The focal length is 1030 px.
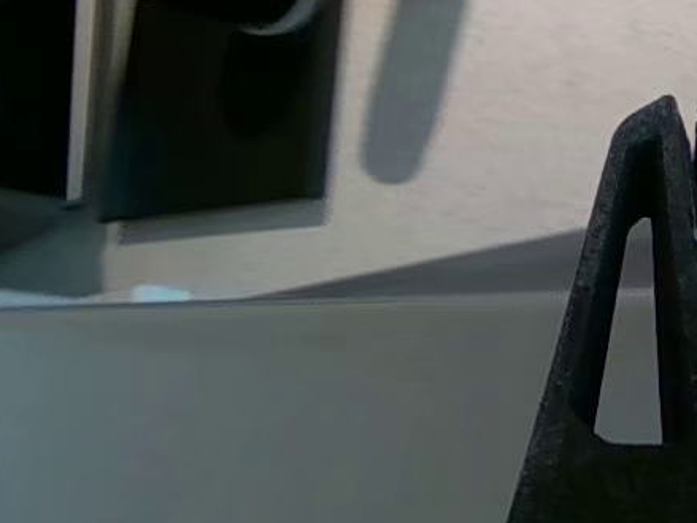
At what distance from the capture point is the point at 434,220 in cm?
60.2

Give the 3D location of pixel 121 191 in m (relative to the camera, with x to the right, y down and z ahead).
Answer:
(-0.167, -0.056, 0.843)

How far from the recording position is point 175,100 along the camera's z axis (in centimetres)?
81.0

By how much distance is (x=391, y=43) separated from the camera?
64.9 centimetres

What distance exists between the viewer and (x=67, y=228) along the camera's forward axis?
0.883 meters

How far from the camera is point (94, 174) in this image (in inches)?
33.70

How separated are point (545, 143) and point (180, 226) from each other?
1.088ft

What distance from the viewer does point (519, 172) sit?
55.6cm

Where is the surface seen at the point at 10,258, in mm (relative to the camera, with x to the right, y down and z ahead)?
(-268, -6, 933)

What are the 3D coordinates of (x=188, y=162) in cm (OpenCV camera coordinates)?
(-11.2, -7.3, 78.9)

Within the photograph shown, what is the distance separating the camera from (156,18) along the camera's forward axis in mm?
846

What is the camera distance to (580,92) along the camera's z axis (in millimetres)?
531

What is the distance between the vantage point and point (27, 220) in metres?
0.859
